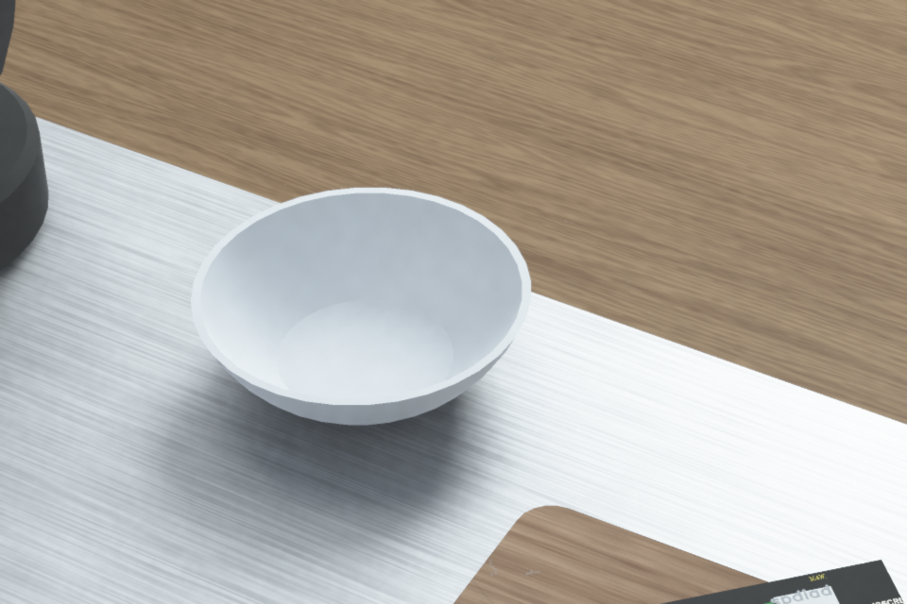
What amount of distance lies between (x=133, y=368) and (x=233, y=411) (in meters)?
0.043

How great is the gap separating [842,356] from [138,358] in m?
1.119

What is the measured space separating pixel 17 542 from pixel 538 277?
1.214 m

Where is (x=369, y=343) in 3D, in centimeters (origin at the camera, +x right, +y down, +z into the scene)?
(-2.9, 1.4, 93.1)

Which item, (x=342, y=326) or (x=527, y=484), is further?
(x=342, y=326)

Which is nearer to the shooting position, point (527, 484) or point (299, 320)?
point (527, 484)

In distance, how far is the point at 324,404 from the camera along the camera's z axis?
865 mm

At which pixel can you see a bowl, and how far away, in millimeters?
(361, 303), 947 millimeters

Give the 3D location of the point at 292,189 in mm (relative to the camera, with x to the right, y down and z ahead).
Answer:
(-127, -89, 2152)

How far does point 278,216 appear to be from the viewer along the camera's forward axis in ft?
3.091

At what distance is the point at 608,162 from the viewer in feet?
7.113

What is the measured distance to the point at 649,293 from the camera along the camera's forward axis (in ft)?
6.701

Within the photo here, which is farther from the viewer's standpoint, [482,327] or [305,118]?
[305,118]

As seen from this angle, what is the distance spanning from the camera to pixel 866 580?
790mm

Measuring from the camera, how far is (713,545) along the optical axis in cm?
85.8

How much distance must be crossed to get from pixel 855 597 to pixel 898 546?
0.245 feet

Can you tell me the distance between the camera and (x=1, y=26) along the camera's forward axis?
37.41 inches

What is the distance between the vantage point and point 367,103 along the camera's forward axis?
2238 millimetres
